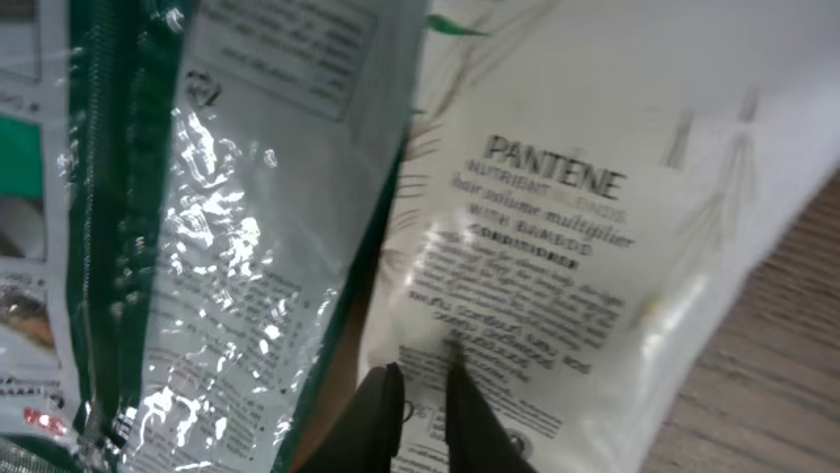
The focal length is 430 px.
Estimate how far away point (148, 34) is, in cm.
8.5
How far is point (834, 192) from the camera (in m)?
0.084
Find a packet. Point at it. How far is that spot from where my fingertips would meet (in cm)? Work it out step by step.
Where the fingertips would meet: at (415, 391), depth ≈ 9.5 cm
Packet: at (620, 158), depth ≈ 7.7 cm
Forward = object depth - fingertip depth = 7.7 - 9.5 = -1.8 cm
Right of the fingertips ≈ 3.7 cm
Down from the fingertips ≈ -4.9 cm
Total distance = √(forward² + right² + down²) = √((-1.8)² + 3.7² + (-4.9)²) = 6.4 cm
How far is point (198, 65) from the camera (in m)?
0.087
